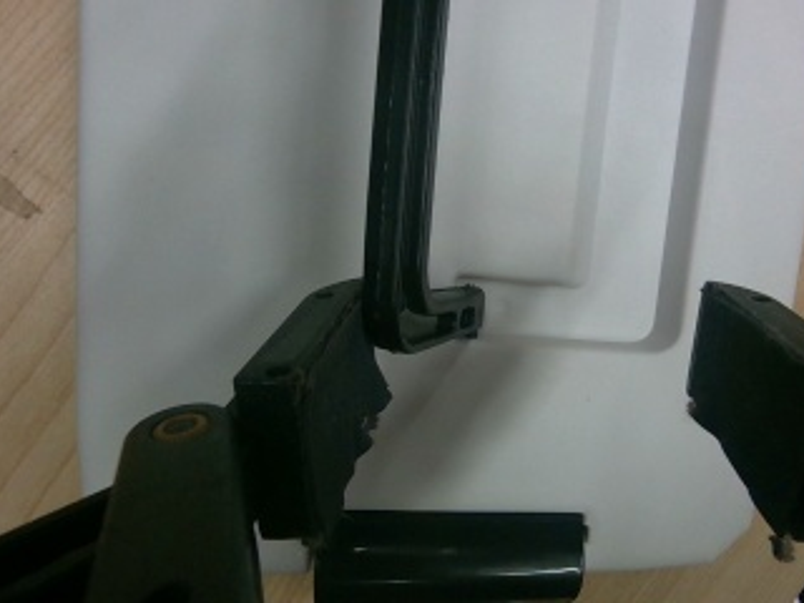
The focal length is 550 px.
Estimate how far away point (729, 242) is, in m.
0.139
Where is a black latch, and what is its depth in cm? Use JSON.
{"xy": [456, 571], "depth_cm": 13.3}
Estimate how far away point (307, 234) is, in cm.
12.7
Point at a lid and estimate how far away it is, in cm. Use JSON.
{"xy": [255, 187], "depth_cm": 12.4}
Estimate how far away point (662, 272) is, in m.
0.141
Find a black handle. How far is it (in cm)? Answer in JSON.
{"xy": [403, 177], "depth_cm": 7.4}
